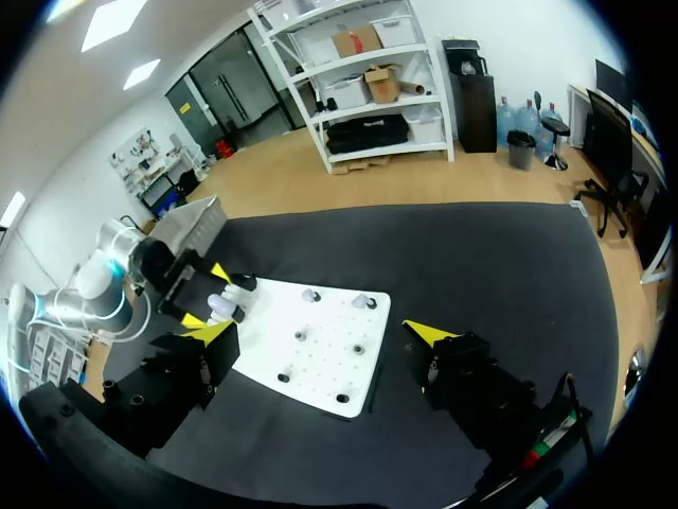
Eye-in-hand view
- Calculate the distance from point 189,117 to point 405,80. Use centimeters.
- The distance of point 189,117 from point 405,80 is about 459.4 cm.
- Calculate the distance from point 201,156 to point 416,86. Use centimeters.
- The distance of point 201,156 from point 416,86 is about 486.4 cm.
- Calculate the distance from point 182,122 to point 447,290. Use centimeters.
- The distance of point 182,122 from point 447,290 is about 573.3 cm.
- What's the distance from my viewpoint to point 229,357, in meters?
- From where the picture was taken, point 229,357 is about 0.090 m away.
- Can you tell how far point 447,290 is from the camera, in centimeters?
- Looking through the camera, point 447,290 is about 25.2 cm away.
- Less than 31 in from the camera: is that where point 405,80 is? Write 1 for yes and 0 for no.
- 0
